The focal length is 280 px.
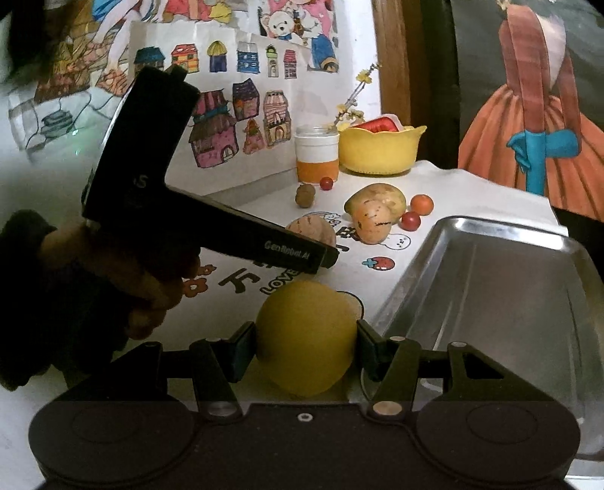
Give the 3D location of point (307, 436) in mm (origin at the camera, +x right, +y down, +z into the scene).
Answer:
(0, 35, 47)

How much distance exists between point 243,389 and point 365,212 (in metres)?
0.206

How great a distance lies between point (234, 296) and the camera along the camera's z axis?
237 millimetres

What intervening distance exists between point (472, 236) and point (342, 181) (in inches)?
11.54

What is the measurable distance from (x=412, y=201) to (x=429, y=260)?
0.146m

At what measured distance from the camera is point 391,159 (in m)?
0.501

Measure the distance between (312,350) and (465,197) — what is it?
1.459ft

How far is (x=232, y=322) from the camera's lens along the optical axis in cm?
20.8

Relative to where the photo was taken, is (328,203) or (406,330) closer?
(406,330)

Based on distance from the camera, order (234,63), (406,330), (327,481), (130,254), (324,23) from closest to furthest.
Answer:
(327,481) → (130,254) → (406,330) → (234,63) → (324,23)

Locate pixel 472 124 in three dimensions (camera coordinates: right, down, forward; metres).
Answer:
(0.508, -0.411, 0.675)

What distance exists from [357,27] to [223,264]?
694 millimetres

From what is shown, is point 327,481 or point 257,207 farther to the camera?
point 257,207

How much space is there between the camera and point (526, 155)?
24.01 inches

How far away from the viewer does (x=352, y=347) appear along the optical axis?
0.392ft

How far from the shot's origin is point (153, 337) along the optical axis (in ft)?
0.633

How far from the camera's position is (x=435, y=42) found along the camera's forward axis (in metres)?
0.597

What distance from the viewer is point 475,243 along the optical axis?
28.4 cm

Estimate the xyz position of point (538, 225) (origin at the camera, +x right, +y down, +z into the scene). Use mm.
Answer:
(335, -49, 299)

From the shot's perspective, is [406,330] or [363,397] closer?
[363,397]

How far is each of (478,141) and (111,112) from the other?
90.2 cm

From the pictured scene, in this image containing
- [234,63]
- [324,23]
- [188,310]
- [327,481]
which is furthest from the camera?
[324,23]

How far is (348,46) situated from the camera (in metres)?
0.558
